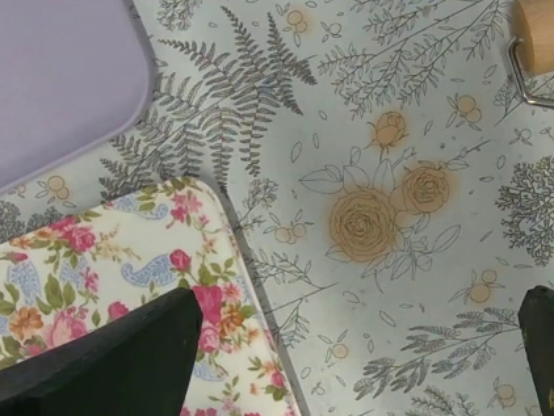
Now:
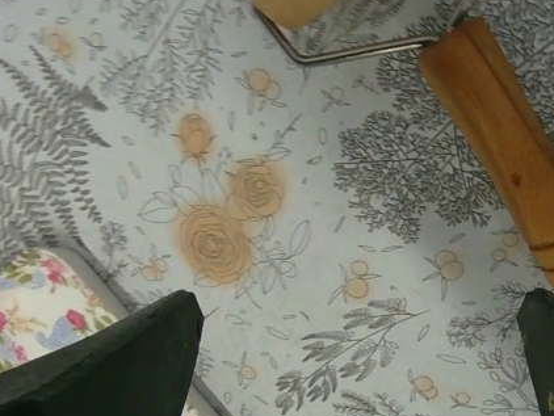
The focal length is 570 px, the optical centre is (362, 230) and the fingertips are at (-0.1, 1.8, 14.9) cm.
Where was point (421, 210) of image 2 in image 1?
out of view
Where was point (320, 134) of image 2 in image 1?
[500, 160]
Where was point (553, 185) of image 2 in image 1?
out of view
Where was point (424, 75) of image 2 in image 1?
out of view
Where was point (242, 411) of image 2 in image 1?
[314, 389]
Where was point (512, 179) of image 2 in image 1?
out of view
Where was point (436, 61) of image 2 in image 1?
out of view
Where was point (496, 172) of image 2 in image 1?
out of view
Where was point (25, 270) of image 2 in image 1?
[156, 198]
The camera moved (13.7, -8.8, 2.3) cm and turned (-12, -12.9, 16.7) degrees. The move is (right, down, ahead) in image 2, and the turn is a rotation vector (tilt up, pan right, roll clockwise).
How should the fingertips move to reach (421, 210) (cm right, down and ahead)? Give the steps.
In image 1: out of view, so can't triangulate
Estimated depth: about 25.2 cm
Right of the camera = (x - centre x) * depth / focal length = (421 - 362) * 25.2 / 570 = 2.6 cm
Down from the camera = (y - centre y) * depth / focal length = (210 - 230) * 25.2 / 570 = -0.9 cm
Offset = (right, down, depth) - fingertips = (2.6, -0.9, 25.2) - (-0.1, 1.8, 14.9) = (2.7, -2.7, 10.3) cm
Between the fingers? no
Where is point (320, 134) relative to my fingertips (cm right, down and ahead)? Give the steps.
In image 1: (500, 160)
Lens distortion: small
With the camera's turn undone = (500, 160) rotated by (12, 12.9, -16.7) degrees = (608, -40)
Parallax in x = 608 - 320 = 288 px
Pixels from centre = 608 - 362 = 246 px
Depth = (focal length * move right - pixels from centre * move ahead) / parallax = (570 * 13.7 - 246 * 2.3) / 288 = (7809 - 565.8) / 288 = 7243.2 / 288 = 25.1 cm
Right of the camera = (x - centre x) * depth / focal length = (320 - 362) * 25.1 / 570 = -1.8 cm
Down from the camera = (y - centre y) * depth / focal length = (134 - 230) * 25.1 / 570 = -4.2 cm
Offset = (right, down, depth) - fingertips = (-1.8, -4.2, 25.1) - (-0.1, 1.8, 14.9) = (-1.7, -6.0, 10.2) cm
Between the fingers? no
